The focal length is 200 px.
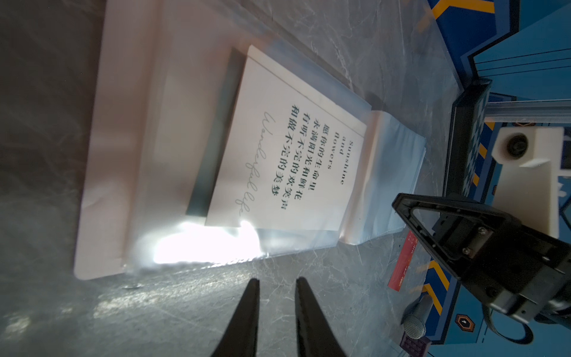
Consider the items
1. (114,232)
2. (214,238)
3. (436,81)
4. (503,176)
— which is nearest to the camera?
(114,232)

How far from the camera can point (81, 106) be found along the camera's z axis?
0.09m

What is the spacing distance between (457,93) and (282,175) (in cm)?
54.6

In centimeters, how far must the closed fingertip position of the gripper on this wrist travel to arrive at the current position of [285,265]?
10.7

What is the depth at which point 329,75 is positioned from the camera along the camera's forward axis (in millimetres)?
170

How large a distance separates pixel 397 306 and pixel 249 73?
23.51 inches

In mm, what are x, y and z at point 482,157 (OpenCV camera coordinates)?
(637, -53, 624)

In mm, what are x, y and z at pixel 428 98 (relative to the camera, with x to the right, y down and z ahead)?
(263, -127, 350)

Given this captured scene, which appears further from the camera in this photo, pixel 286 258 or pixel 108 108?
pixel 286 258

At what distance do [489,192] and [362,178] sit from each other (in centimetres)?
67.4

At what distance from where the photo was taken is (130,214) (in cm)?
10.7

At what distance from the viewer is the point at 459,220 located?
19.2 cm

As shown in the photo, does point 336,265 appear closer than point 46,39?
No

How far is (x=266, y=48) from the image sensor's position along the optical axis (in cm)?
14.0

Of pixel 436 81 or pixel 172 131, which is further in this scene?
pixel 436 81

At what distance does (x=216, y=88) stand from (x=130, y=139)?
5.4 centimetres

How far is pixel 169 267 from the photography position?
0.414 feet

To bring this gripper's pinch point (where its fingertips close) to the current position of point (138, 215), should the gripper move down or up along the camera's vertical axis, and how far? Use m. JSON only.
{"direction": "up", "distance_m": 0.030}

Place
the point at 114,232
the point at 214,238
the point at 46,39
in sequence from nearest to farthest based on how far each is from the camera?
the point at 46,39
the point at 114,232
the point at 214,238

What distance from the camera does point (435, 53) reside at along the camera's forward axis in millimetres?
332

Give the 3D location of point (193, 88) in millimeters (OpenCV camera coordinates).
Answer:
(-49, -47, 115)

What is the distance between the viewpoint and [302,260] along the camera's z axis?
0.21 m

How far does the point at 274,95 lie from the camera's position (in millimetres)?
128

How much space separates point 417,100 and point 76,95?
400mm

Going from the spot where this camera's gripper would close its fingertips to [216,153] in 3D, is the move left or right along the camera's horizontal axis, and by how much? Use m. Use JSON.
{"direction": "left", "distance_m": 0.041}

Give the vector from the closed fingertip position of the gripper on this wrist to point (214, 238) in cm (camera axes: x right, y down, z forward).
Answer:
(-4.3, -1.2, 3.7)

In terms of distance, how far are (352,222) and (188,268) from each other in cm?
17.1
